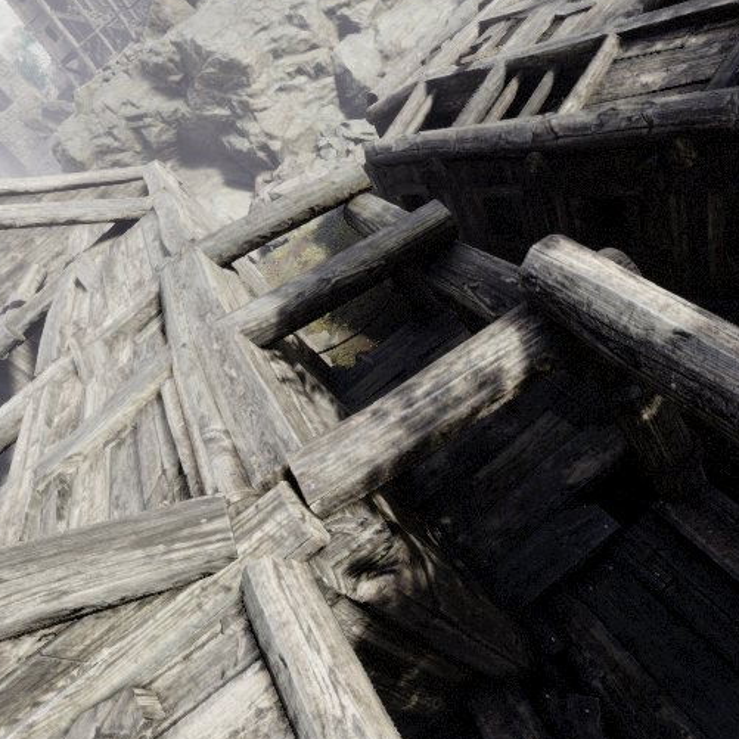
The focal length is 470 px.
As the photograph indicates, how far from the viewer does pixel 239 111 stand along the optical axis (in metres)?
19.8

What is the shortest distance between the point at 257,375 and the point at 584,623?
12.0 ft

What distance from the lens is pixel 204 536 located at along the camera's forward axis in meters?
2.36

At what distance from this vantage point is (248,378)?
3546 millimetres

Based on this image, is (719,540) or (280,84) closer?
(719,540)

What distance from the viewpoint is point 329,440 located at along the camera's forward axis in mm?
2715

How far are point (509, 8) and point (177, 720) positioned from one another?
14.0 m

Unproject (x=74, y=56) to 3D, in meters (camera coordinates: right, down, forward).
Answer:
(-26.04, -27.29, 43.00)

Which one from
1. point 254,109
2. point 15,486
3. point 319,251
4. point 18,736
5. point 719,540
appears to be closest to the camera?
point 18,736

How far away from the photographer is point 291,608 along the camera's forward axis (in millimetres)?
2221

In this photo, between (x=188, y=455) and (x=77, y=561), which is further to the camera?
(x=188, y=455)

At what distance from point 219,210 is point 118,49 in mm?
34010

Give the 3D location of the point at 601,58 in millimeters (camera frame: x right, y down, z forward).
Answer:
(3622, -4842, 7965)

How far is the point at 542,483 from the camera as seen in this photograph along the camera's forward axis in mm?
5111

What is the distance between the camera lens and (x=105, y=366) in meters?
5.69

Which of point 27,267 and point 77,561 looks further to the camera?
point 27,267

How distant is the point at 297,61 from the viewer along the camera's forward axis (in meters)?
19.7

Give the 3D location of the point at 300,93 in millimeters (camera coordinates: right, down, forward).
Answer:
(-2856, -11091, 20043)

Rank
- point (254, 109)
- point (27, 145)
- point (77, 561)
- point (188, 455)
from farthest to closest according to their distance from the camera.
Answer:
point (27, 145) > point (254, 109) > point (188, 455) > point (77, 561)

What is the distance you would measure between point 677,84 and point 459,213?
13.8 ft

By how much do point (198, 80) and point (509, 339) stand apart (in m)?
21.7

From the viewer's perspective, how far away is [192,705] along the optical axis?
2246 mm

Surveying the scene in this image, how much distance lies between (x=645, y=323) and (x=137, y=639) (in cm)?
302
